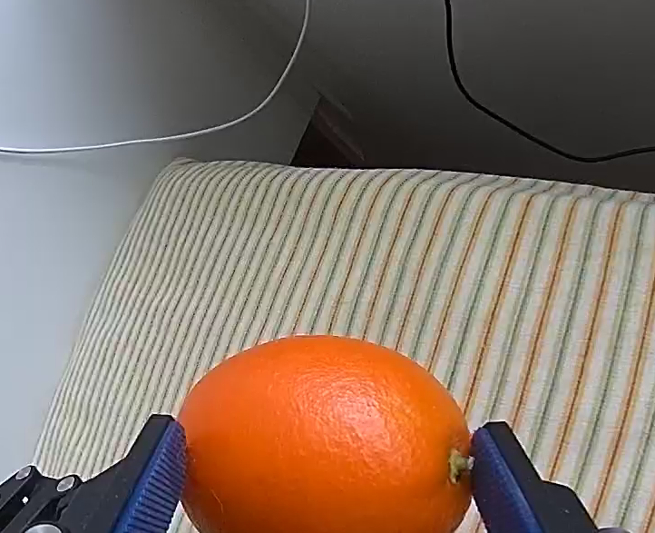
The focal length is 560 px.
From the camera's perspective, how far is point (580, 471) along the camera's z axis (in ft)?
0.53

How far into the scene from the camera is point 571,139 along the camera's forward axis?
41.9cm

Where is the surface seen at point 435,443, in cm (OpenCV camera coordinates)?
(2.2, 3.5, 10.7)

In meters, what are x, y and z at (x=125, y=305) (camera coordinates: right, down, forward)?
(-0.132, 0.025, 0.348)

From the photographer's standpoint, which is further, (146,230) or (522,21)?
(146,230)

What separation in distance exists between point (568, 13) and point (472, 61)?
9.3cm

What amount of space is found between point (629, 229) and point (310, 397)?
142mm

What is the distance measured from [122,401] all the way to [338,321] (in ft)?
0.50

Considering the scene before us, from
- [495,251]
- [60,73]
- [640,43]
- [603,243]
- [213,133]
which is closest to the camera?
[603,243]

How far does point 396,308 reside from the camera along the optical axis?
0.751ft

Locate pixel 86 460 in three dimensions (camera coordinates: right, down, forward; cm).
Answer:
(-14.9, 11.9, 30.7)

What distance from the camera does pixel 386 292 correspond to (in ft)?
0.77

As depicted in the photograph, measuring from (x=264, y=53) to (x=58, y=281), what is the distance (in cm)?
26.5

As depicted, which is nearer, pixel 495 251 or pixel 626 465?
pixel 626 465

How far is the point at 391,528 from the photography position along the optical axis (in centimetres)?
10.2

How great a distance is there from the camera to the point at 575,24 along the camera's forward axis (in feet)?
1.01

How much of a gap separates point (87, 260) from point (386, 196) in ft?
0.76

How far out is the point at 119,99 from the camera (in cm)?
37.6

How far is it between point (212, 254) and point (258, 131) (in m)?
0.20

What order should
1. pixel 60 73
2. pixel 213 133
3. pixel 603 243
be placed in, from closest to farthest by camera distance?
pixel 603 243
pixel 60 73
pixel 213 133

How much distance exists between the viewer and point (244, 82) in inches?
18.14

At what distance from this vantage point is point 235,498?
10.6 cm
